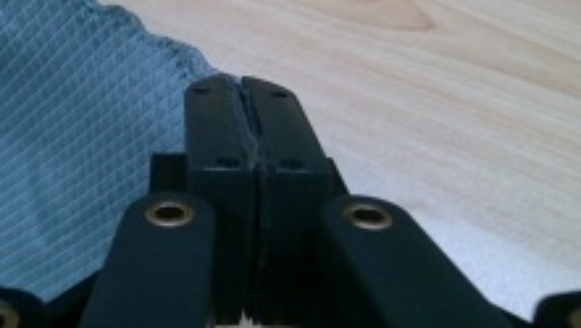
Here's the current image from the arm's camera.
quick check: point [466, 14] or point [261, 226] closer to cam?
Looks like point [261, 226].
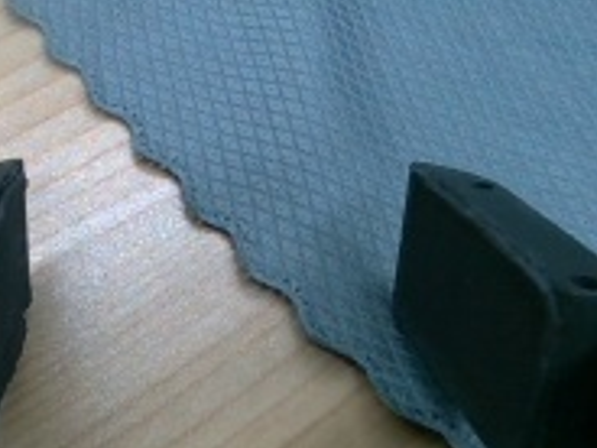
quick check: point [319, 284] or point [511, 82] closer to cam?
Looks like point [319, 284].
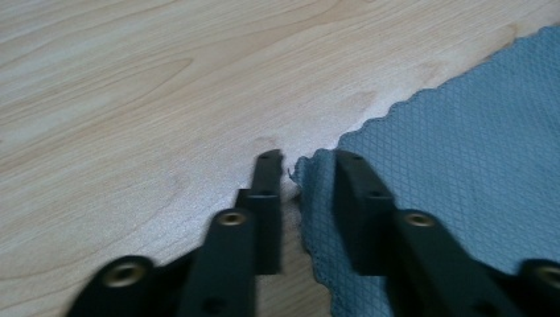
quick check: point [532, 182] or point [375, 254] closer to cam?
Looks like point [375, 254].
